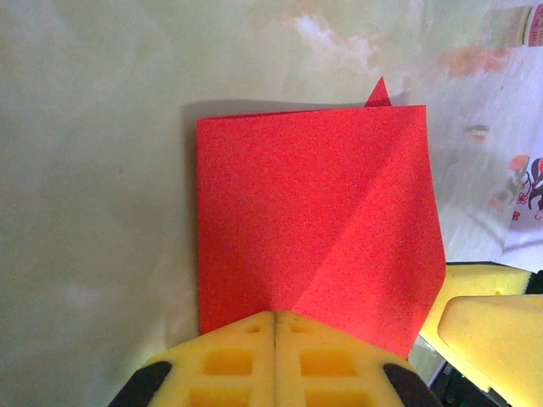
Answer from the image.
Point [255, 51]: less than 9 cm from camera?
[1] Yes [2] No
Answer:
1
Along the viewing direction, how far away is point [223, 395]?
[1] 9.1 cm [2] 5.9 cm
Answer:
2
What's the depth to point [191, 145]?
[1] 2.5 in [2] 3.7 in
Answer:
1
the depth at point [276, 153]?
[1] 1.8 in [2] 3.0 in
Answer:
2
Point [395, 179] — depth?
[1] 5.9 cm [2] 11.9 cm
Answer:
2
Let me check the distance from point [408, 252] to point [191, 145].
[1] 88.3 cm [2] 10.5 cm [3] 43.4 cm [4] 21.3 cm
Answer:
2
